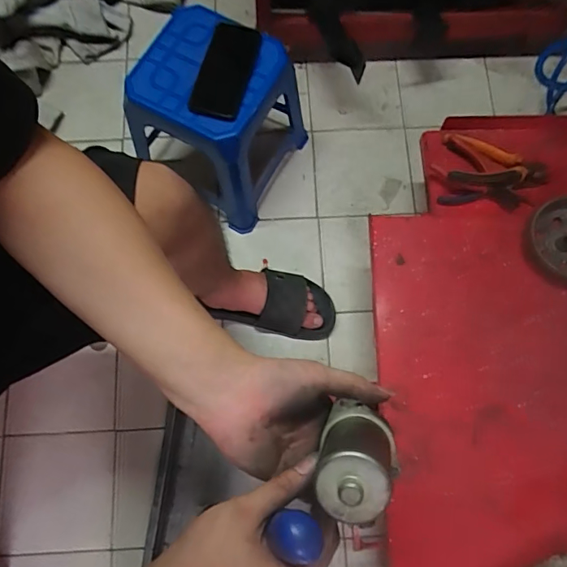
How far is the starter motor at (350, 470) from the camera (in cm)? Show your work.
Edge pixels: (368, 406), (342, 522)
Physical size ≈ 8.2 cm
Apparent size = √((368 − 342)² + (522 − 406)²) = 119 px
Focal length ≈ 480 px
Depth = focal length × physical size ÷ apparent size = 480 × 8.2 ÷ 119 = 33.1 cm
